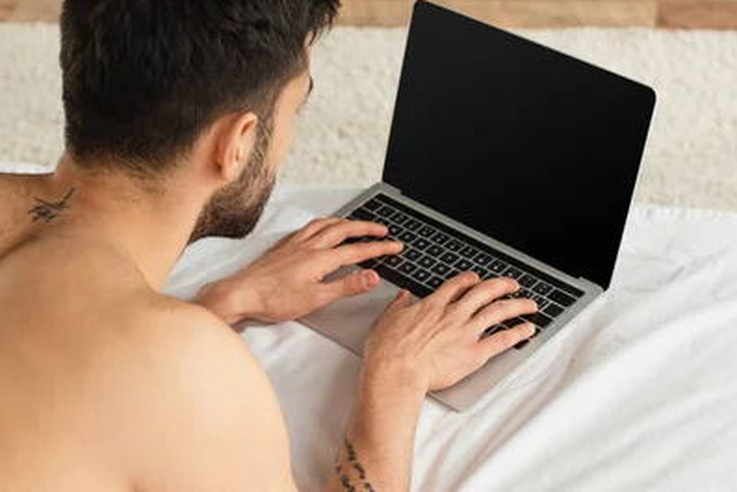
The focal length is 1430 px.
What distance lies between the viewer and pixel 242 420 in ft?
3.81

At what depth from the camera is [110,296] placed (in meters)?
1.15

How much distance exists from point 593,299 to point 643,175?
3.49ft

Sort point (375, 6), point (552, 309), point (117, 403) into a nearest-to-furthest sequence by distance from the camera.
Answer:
point (117, 403), point (552, 309), point (375, 6)

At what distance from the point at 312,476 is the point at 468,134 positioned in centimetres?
52

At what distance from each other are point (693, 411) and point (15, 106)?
6.32ft

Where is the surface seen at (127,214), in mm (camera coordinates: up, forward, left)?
(29, 1293, 219)

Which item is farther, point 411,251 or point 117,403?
point 411,251

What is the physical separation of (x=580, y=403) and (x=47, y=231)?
617 millimetres

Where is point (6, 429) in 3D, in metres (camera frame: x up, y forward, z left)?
(-0.14, 1.10, 0.28)

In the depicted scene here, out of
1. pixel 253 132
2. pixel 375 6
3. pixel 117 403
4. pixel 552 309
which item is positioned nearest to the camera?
pixel 117 403

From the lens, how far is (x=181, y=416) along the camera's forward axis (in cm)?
113

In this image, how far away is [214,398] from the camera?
1.14m

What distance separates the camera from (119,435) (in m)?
1.12

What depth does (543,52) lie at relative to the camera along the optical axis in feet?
5.60

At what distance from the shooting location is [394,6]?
131 inches

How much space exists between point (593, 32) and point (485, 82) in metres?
1.42

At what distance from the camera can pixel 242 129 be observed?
1299 millimetres

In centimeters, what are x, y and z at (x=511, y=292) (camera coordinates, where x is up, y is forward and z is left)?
(-5, 168, -17)

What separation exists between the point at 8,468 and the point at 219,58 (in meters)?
0.41

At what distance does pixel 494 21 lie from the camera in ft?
10.6

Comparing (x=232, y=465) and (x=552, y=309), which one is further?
(x=552, y=309)

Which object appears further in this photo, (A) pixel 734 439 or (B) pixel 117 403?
(A) pixel 734 439
